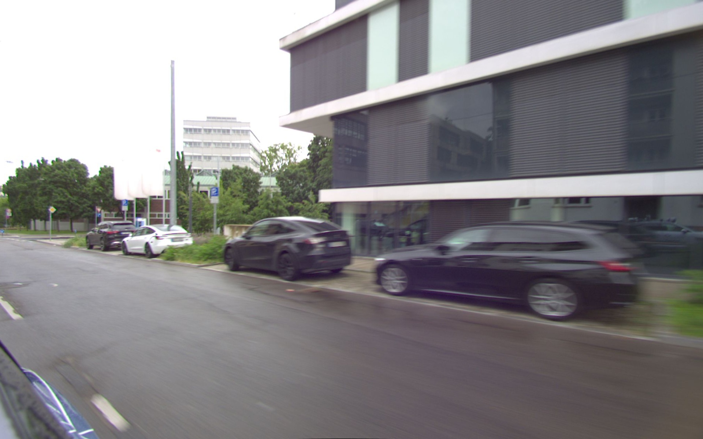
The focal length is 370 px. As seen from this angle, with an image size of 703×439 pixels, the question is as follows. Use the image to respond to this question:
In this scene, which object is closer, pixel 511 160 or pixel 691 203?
pixel 511 160

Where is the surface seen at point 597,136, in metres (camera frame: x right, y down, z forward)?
(6.40, -2.02, 9.30)

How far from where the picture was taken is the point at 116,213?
6004cm

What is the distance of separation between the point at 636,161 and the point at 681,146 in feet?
2.73

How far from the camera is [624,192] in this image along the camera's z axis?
8.73 meters

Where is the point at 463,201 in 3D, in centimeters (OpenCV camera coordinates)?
(381, -54, 1187)

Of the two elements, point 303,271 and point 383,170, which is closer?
point 303,271

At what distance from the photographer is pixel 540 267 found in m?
5.54

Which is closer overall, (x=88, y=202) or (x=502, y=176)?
(x=502, y=176)

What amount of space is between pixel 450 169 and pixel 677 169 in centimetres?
551

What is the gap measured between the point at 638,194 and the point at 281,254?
893 centimetres

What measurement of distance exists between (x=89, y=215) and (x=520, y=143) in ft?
230

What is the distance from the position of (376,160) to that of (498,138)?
456cm

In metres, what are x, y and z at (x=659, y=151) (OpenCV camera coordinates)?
(7.31, -1.51, 8.51)

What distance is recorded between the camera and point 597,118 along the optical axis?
934 cm

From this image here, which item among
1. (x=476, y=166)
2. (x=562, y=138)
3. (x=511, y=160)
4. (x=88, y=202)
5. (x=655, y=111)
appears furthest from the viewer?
(x=88, y=202)

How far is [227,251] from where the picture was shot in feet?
38.0

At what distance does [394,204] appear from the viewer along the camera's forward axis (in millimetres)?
15550

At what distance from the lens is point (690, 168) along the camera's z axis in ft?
27.1

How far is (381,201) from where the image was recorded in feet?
48.5

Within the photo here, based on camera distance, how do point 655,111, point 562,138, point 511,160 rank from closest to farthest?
point 655,111 → point 562,138 → point 511,160

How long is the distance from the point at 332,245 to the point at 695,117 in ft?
28.4

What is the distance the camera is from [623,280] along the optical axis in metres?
4.91
